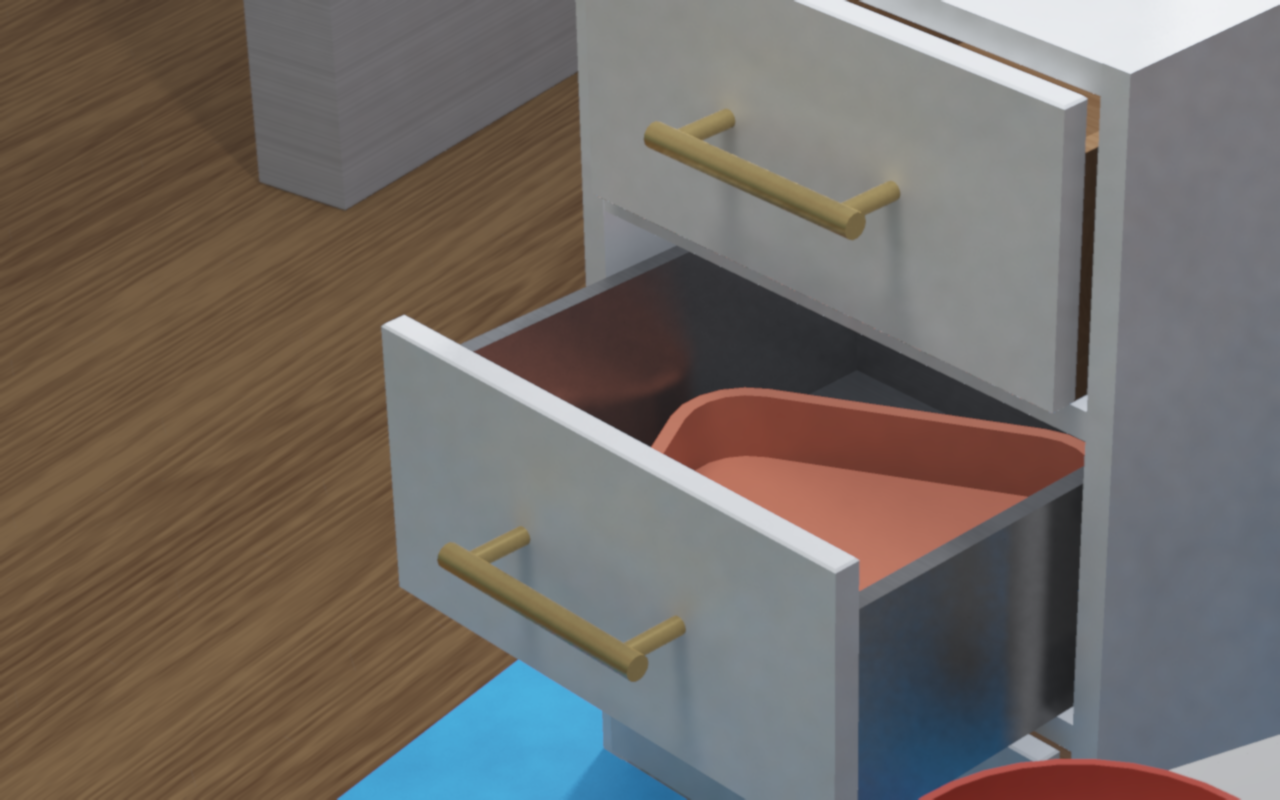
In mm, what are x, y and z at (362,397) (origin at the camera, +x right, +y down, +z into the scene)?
(-248, -2, 3193)

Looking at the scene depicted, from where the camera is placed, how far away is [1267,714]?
57.19 inches

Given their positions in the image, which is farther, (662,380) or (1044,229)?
(662,380)

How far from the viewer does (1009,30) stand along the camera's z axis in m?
1.265

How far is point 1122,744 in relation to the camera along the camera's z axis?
1.384 m

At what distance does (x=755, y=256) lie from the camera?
1.400 metres

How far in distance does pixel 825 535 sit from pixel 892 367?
131 mm

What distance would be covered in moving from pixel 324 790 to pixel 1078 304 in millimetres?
1489

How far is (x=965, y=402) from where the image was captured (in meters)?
1.565

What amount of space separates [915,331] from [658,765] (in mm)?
318

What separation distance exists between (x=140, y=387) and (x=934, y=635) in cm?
199.4

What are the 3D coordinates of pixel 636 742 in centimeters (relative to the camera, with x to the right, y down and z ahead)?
(-0.2, 15.2, 159.0)

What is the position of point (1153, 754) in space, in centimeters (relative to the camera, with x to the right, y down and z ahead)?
(20.2, 13.9, 140.2)

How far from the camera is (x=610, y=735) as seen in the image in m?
1.625

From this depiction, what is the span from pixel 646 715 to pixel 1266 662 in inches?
10.20

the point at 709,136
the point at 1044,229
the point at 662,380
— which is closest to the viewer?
the point at 1044,229

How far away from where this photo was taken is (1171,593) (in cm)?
136.8

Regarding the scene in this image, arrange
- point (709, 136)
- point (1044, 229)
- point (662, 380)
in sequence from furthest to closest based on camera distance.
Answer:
point (662, 380), point (709, 136), point (1044, 229)

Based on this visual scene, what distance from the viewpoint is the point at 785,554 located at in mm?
1265

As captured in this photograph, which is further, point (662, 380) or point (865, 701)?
point (662, 380)

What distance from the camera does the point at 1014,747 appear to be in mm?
1392

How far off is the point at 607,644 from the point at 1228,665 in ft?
0.877

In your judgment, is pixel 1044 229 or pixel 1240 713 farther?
pixel 1240 713
